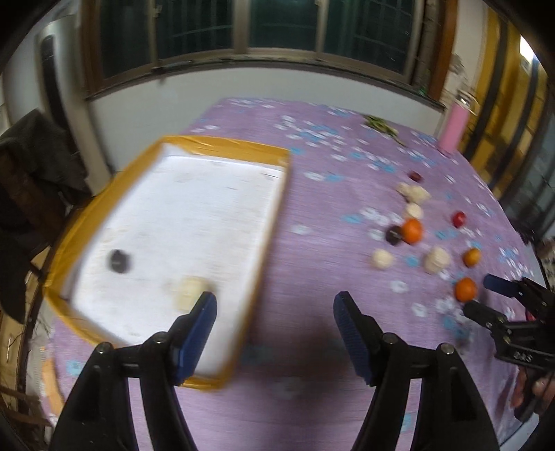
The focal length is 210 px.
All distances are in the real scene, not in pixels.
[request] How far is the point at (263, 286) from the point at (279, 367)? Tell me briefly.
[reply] Estimated: 8.0 cm.
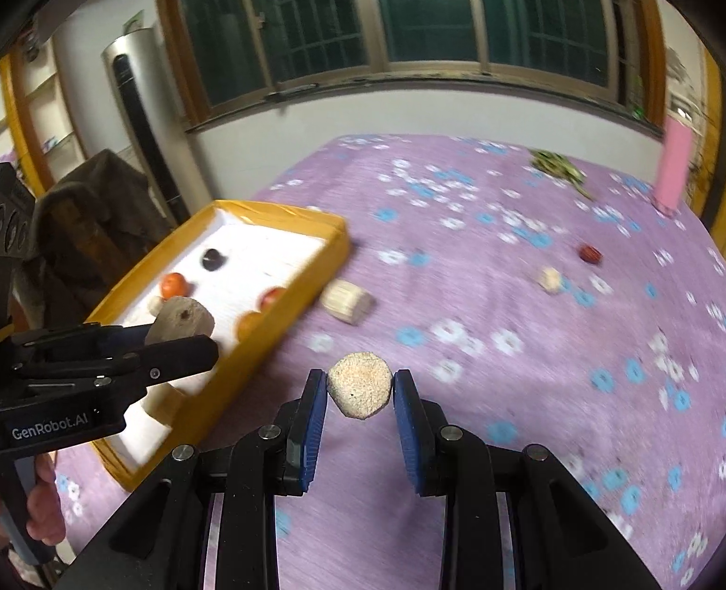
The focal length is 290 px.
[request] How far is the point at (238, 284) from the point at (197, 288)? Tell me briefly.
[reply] Estimated: 5.8 cm.
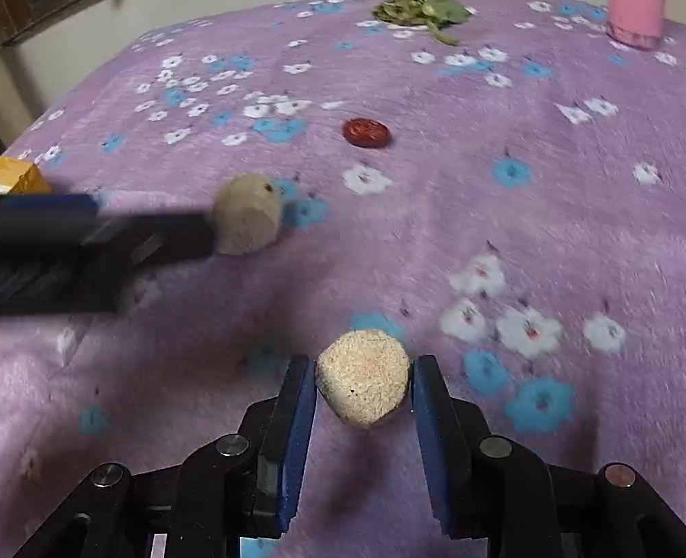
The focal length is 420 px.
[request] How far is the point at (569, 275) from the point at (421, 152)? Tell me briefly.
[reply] Estimated: 11.4 cm.
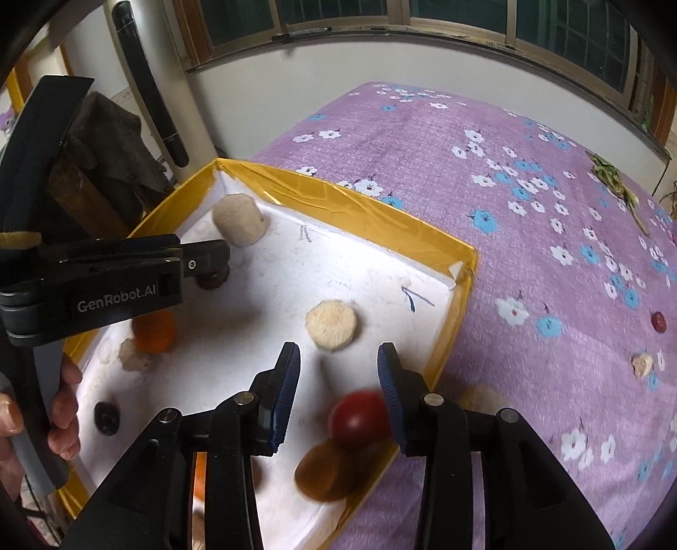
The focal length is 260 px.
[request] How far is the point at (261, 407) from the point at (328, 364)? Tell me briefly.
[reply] Estimated: 7.1 cm.
